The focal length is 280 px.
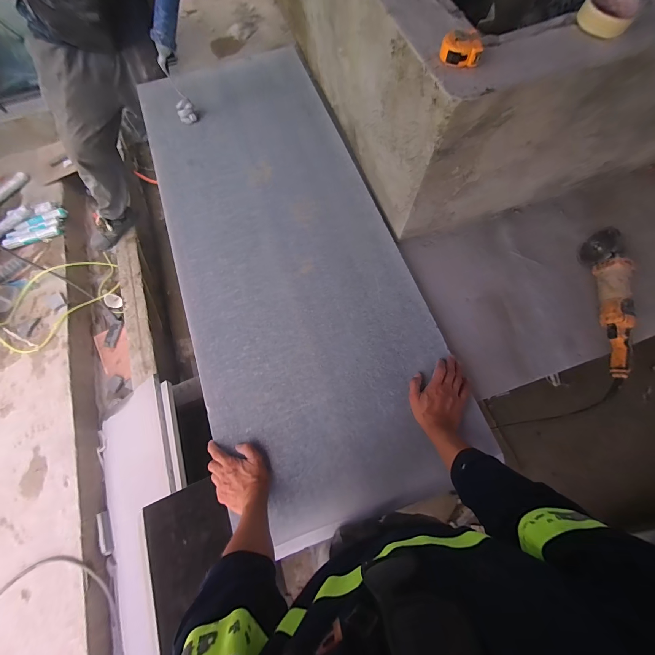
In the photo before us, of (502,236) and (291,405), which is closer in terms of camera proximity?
(291,405)

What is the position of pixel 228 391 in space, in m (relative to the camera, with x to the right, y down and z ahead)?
(-0.237, 0.155, 0.675)

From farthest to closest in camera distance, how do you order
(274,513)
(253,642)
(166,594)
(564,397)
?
(564,397), (166,594), (274,513), (253,642)

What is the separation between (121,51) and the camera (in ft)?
3.296

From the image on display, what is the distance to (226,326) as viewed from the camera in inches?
28.70

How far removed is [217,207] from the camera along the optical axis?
2.759ft

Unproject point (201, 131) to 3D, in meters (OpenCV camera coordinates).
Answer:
(-0.437, -0.679, 0.970)

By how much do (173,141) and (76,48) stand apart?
0.423m

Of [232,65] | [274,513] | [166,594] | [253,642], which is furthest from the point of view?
[232,65]

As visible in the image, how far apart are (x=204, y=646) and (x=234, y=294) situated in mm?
649

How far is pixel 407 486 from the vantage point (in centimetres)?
60.4

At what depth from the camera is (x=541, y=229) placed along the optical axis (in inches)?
33.02

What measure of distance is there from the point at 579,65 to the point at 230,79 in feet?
3.673

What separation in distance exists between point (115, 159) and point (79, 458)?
138.5 centimetres

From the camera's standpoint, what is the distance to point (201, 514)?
94.6 centimetres

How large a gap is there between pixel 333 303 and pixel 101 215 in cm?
142.5

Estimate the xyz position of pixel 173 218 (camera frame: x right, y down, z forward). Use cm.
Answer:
(-45.1, -32.0, 82.1)

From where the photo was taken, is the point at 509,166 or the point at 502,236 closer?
the point at 509,166

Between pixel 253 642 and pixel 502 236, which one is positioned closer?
pixel 253 642

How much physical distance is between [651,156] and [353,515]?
1.334m

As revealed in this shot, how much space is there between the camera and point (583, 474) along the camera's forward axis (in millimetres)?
1369

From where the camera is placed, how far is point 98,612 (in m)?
1.149

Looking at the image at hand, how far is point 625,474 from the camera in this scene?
135.9cm
